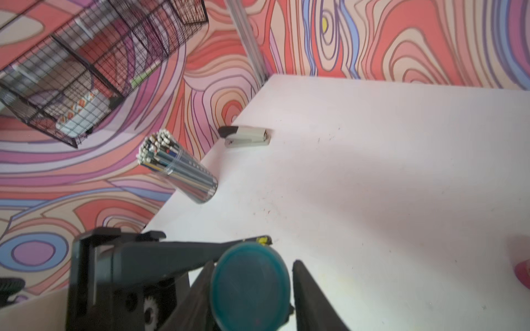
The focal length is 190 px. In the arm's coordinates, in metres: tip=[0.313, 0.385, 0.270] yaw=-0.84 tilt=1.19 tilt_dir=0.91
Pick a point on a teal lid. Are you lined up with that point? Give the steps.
Teal lid: pixel (249, 286)
Where the gripper would land if it went straight down: (257, 271)
Error right in the picture ≈ 0.004 m
Error up in the picture ≈ -0.009 m
Picture right, in the arm's axes = (cos(yaw), sin(yaw)) = (cos(-0.84), sin(-0.84)) = (0.667, -0.745)
Picture up, in the arm's axes = (-sin(yaw), cos(yaw)) = (0.745, 0.667)
Move = error right · picture right + error up · picture up = 0.004 · (0.667, -0.745) + (-0.009) · (0.745, 0.667) = (-0.004, -0.009) m
New position = tip + move = (0.313, 0.385) + (-0.004, -0.009) = (0.309, 0.376) m
Length of the move = √((-0.004)² + (-0.009)²) = 0.010 m
Lined up (within 0.02 m)? 0.010 < 0.02, so yes
